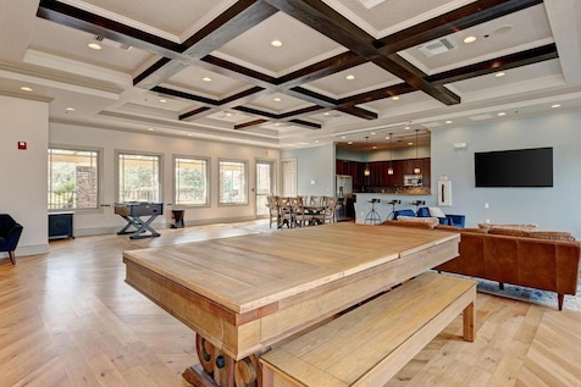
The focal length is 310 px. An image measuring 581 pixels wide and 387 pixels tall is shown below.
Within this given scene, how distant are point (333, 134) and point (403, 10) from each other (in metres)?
6.19

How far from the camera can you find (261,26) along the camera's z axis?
11.8 feet

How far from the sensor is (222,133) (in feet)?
31.0

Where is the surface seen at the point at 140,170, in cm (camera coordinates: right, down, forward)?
(-423, -68, 916)

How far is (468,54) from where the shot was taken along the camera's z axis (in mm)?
4176

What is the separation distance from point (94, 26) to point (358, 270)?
12.3 feet

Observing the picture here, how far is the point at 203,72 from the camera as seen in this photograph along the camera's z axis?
5.21 m

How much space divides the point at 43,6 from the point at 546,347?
5385 millimetres

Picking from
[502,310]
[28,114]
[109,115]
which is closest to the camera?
[502,310]

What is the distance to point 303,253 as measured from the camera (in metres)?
1.85

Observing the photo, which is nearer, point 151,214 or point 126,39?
point 126,39

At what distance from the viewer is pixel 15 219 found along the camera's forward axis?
5.68 meters

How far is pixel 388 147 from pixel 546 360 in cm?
1090

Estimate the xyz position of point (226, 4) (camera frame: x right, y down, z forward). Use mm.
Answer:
(-634, -1909, 3122)

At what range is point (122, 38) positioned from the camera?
3628 mm

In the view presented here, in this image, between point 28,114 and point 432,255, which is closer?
point 432,255

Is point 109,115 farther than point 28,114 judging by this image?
Yes

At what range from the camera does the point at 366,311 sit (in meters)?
1.89

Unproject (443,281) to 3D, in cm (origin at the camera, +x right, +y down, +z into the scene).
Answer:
(128, 73, 254)

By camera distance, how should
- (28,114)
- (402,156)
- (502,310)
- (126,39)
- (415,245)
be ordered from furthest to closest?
(402,156)
(28,114)
(126,39)
(502,310)
(415,245)

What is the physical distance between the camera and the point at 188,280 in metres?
1.32

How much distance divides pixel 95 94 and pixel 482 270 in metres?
6.43

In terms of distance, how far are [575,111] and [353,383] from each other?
7.56 m
